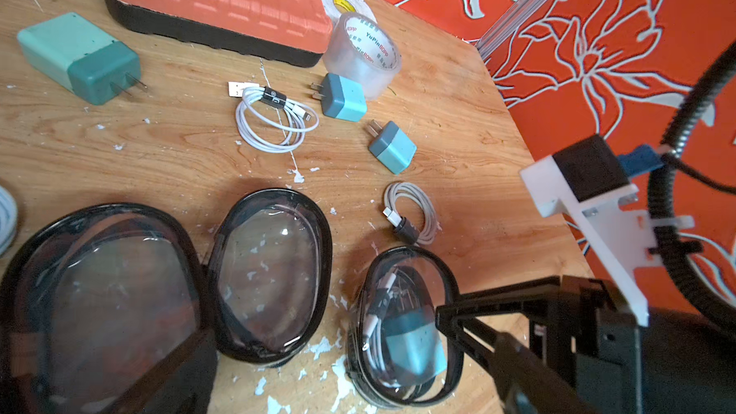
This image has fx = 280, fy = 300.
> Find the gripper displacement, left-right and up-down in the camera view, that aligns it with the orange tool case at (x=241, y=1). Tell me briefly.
The move is 3.8 inches left and 4.5 inches up.
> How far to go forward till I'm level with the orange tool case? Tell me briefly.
8.3 inches or so.
